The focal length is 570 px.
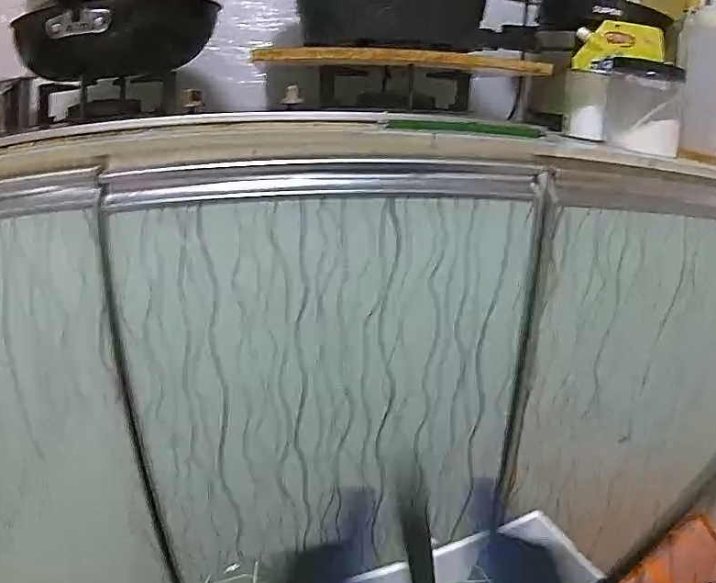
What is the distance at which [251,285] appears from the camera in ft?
1.845

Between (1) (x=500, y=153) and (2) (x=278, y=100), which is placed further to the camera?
(2) (x=278, y=100)

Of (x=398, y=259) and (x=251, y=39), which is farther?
(x=251, y=39)

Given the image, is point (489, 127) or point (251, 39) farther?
point (251, 39)

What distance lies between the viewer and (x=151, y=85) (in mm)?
823

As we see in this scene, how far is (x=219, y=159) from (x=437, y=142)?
211 millimetres

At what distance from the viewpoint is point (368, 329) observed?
595 mm

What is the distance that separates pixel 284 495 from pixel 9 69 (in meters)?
0.978

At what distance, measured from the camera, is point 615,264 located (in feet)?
1.949

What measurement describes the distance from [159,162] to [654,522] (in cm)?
86.8

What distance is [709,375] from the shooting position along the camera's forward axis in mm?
677

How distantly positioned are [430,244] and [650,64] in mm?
371

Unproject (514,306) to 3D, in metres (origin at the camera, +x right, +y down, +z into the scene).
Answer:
(0.172, 0.014, 0.606)

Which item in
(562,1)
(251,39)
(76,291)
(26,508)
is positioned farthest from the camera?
(251,39)

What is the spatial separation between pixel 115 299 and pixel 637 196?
571 mm

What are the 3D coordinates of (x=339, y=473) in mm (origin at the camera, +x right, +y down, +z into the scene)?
(-24, 216, 653)

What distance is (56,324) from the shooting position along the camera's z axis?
0.539 metres

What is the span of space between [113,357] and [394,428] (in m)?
0.329

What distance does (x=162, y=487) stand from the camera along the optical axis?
62.4cm

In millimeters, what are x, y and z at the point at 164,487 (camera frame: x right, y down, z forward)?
(-239, 229, 626)

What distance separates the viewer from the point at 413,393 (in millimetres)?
629

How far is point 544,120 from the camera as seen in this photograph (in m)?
0.885

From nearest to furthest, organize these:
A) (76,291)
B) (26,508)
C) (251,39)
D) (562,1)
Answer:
(76,291) < (26,508) < (562,1) < (251,39)
